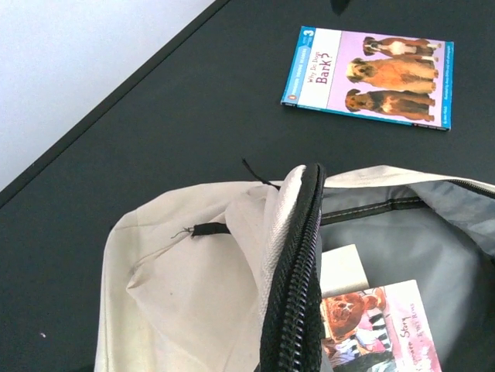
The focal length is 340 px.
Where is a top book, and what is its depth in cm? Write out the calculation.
Pixel: (373, 77)
Opposite edges: (292, 63), (451, 86)
Apparent span = sqrt((451 - 292)^2 + (86 - 63)^2) = 161 px
Actual span ≈ 22.7 cm
Depth = focal length * actual span / apparent span = 340 * 22.7 / 161 = 47.9 cm
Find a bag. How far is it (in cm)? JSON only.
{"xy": [212, 290], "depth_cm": 36.7}
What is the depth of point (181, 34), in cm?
54.6
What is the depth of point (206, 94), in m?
0.495
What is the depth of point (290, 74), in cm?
49.4
